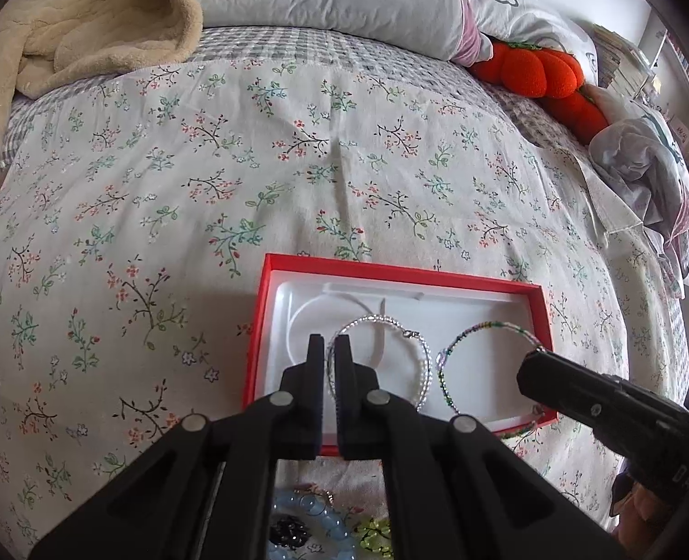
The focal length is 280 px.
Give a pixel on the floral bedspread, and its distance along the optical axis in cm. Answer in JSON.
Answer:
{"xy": [293, 168], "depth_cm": 25.2}

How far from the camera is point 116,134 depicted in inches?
9.06

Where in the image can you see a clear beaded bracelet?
(385, 351)

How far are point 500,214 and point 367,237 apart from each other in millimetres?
183

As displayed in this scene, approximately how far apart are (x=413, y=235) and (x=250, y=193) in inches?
5.54

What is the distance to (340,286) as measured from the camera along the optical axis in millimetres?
151

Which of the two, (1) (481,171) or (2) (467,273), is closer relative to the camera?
(2) (467,273)

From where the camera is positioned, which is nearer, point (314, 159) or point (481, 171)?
point (314, 159)

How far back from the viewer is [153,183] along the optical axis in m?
0.208

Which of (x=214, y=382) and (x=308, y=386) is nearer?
(x=308, y=386)

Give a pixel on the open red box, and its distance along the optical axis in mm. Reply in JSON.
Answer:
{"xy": [399, 274], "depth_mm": 147}

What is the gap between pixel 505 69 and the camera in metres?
0.448

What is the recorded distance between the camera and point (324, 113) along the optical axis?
0.272 m

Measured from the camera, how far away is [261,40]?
1.025 feet

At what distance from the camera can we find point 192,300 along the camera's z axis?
0.542ft

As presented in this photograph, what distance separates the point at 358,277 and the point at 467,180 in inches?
9.33

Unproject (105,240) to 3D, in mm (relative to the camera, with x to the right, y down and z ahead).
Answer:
(-195, -32, 166)

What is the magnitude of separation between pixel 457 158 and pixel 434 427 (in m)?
0.324

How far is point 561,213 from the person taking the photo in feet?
1.058

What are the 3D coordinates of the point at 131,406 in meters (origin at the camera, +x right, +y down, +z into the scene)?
(-0.131, 0.080, 0.124)
